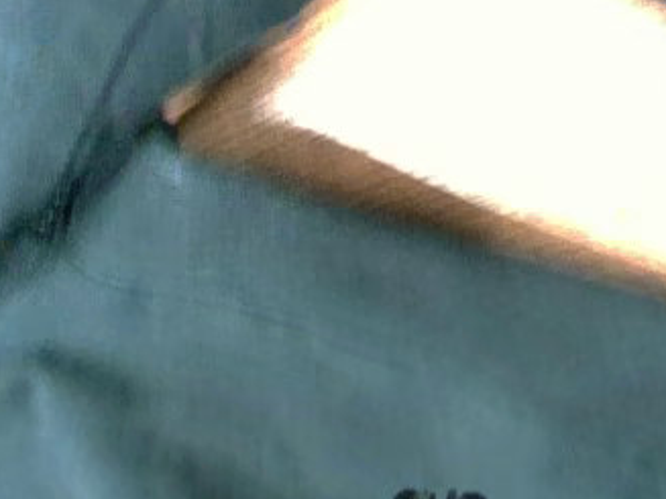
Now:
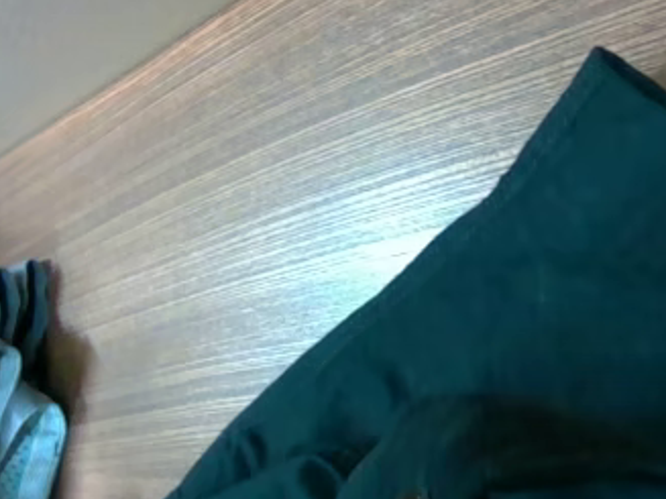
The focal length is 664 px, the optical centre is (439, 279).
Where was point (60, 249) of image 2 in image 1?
out of view
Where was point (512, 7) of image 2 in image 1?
out of view
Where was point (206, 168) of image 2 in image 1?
out of view
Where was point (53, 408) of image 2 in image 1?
out of view
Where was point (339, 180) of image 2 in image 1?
out of view
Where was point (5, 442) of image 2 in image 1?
out of view
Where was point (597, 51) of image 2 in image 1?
out of view
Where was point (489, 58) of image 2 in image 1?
out of view
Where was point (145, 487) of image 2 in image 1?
out of view
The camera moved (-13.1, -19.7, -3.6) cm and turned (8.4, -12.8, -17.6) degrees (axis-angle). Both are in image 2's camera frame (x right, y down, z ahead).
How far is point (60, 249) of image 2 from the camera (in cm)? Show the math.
Match in image 1: out of view, so can't triangulate
Depth ≈ 51.7 cm
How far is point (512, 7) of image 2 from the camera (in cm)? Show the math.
Match in image 1: out of view, so can't triangulate
Depth ≈ 27.9 cm
